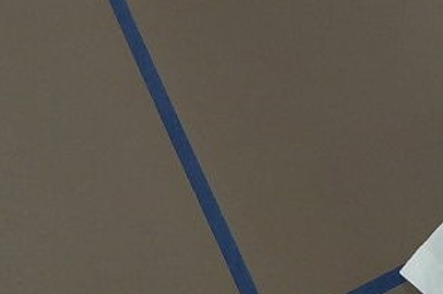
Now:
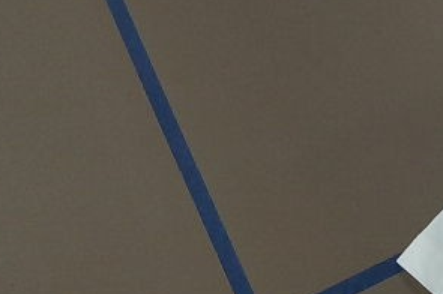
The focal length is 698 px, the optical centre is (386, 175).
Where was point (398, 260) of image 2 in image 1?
[401, 271]
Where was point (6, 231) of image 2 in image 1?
[32, 251]
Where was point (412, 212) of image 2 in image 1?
[413, 224]
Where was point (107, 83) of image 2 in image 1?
[124, 108]
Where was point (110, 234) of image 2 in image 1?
[128, 251]
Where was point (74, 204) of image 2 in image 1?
[94, 224]
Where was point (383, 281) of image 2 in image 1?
[387, 291]
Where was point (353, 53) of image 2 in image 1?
[355, 73]
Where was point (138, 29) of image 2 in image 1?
[152, 57]
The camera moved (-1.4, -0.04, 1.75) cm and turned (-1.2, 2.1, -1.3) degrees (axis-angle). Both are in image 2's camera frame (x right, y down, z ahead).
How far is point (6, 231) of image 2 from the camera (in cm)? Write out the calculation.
Same point in image 1: (32, 251)
Lens distortion: small
Without the rotation = (32, 251) rotated by (1.2, -2.1, 1.3) degrees = (-2, 229)
Shift in x = -2 − 6 = -8 px, too small to triangulate
Estimated depth ≈ 39.9 cm
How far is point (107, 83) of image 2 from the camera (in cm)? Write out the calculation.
Same point in image 1: (124, 108)
Lens distortion: small
Without the rotation = (124, 108) rotated by (1.2, -2.1, 1.3) degrees = (96, 86)
Shift in x = 96 − 107 = -11 px
Pixels from centre = 96 − 386 = -290 px
Depth = (focal length × move right − pixels from centre × move ahead) / shift = (698 × (-1.4) − (-290) × 1.75) / (-11) = (-977.2 − (-507.5)) / (-11) = -469.7 / (-11) = 42.7 cm
